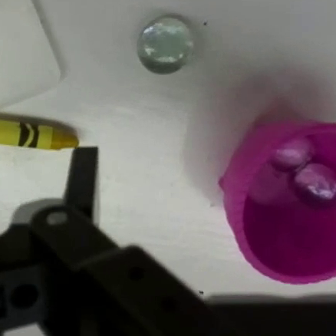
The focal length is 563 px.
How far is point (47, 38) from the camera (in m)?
0.20
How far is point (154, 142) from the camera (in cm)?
21.8
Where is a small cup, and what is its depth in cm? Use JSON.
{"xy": [283, 228], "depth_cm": 22.2}
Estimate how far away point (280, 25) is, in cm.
21.4
